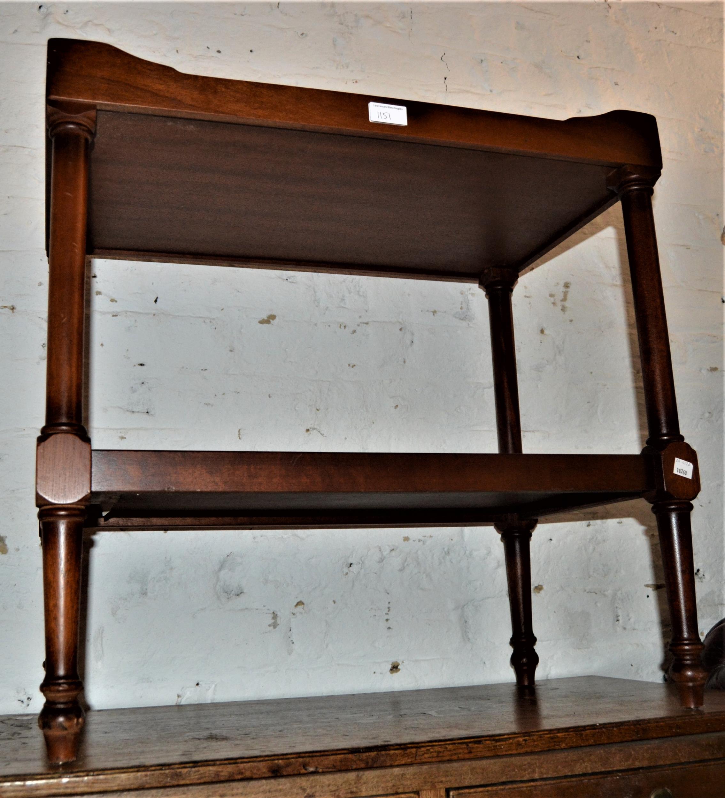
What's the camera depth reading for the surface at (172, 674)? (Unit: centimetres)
134.4 cm
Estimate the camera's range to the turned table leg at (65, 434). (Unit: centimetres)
99.0 cm
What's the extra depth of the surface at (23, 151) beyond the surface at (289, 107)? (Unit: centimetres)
33.9 cm
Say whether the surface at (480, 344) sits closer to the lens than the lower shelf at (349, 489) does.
No
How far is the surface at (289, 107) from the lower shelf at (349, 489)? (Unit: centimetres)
34.1 cm
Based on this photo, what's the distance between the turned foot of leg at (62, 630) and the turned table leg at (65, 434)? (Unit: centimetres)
15.6 cm
